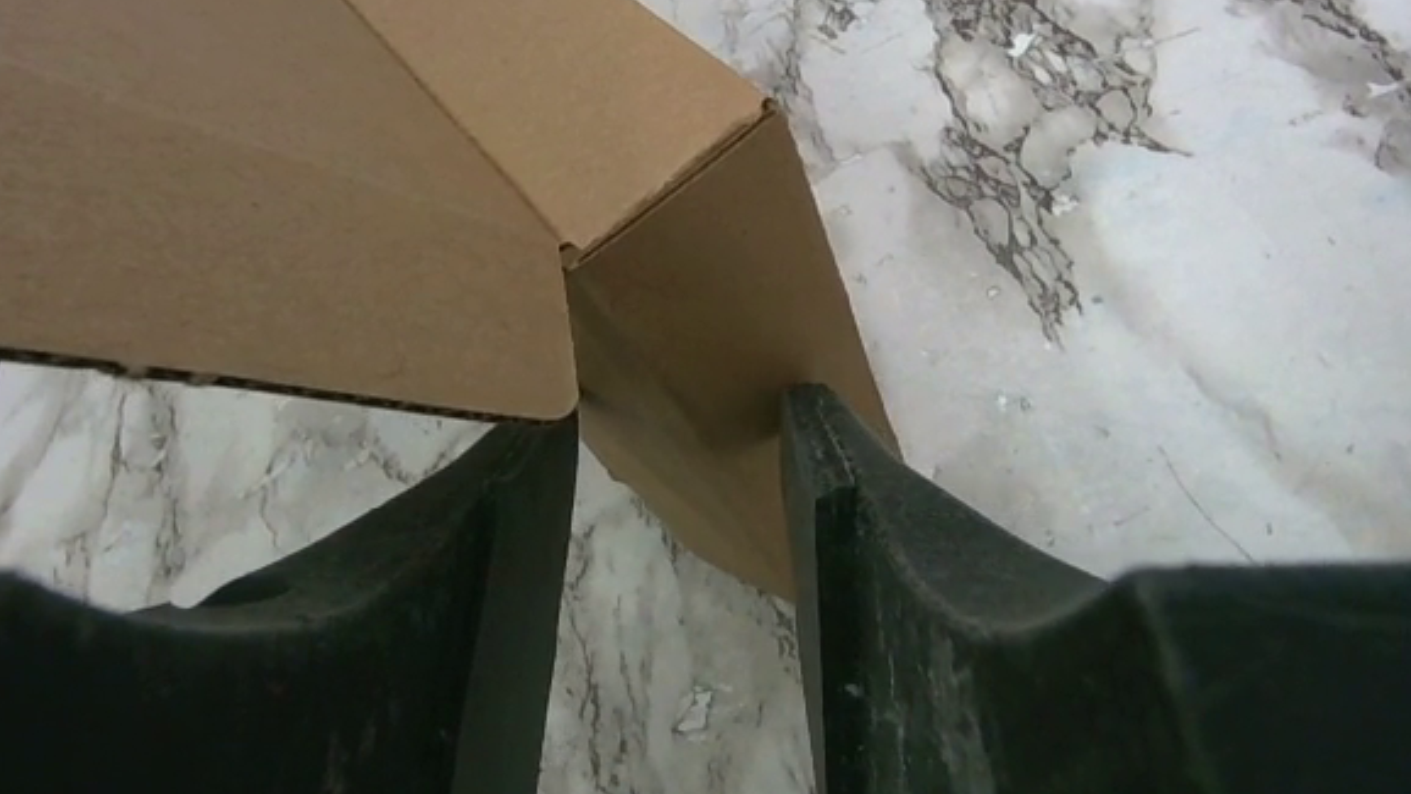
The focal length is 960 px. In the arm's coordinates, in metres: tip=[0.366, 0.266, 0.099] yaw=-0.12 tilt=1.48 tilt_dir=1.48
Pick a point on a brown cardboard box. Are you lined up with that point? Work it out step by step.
Brown cardboard box: pixel (291, 125)
Where the gripper would land if it went straight down: (678, 396)
Offset right in the picture ≈ -0.016 m
Offset up in the picture ≈ 0.003 m
Picture right, in the arm's axes = (cos(yaw), sin(yaw)) = (cos(-0.12), sin(-0.12)) = (0.993, -0.120)
Picture up, in the arm's axes = (-sin(yaw), cos(yaw)) = (0.120, 0.993)
Move = offset right × picture right + offset up × picture up = -0.016 × (0.993, -0.120) + 0.003 × (0.120, 0.993) = (-0.016, 0.005) m
Goal = tip + move = (0.366, 0.266) + (-0.016, 0.005) = (0.350, 0.271) m
Distance to move = √((-0.016)² + 0.005²) = 0.017 m
Lined up (within 0.02 m)? 0.017 < 0.02, so yes
